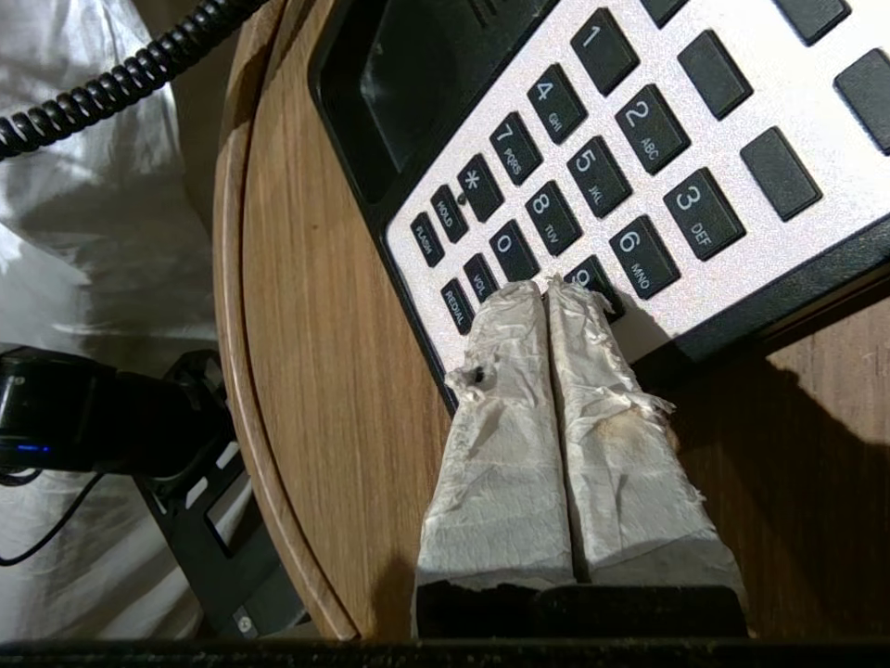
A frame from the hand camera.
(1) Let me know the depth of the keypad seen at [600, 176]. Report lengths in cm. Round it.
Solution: Its depth is about 13 centimetres.
